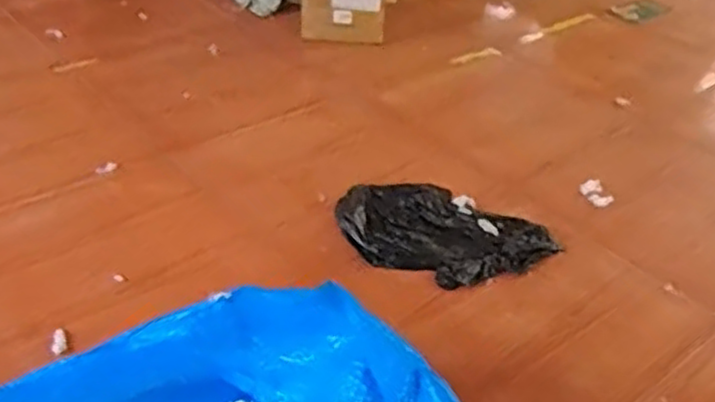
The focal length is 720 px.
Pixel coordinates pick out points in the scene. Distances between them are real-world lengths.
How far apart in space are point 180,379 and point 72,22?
1.871 m

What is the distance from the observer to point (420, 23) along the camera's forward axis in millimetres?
2661

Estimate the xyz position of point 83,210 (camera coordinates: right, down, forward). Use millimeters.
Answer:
(-639, 27, 1718)

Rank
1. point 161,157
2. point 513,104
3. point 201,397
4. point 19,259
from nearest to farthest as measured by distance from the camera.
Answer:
point 201,397, point 19,259, point 161,157, point 513,104

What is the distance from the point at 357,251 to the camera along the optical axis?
1.621 m

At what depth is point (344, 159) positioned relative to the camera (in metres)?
1.950

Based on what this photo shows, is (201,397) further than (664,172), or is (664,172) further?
(664,172)

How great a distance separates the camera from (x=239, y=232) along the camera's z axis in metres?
1.669

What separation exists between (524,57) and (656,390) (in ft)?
5.142

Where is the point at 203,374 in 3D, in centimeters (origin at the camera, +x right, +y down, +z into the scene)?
(-26.8, 30.5, 124.7)

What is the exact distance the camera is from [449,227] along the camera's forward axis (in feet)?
5.565

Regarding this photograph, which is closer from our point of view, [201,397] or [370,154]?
[201,397]

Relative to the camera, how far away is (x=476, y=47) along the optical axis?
260.5 cm

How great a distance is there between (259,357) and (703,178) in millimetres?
1372

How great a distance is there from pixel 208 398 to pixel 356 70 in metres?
1.440

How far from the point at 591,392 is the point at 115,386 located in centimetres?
84.6

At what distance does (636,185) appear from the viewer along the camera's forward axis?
1894 millimetres

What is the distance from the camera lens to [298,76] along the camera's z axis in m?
2.411

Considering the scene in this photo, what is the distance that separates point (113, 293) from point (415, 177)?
80.6 centimetres

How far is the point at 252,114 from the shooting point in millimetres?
2127

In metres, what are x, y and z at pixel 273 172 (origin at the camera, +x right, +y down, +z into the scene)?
(-0.213, -0.068, 1.876)

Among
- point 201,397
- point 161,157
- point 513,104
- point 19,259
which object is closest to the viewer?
point 201,397

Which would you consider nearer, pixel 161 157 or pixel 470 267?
pixel 470 267
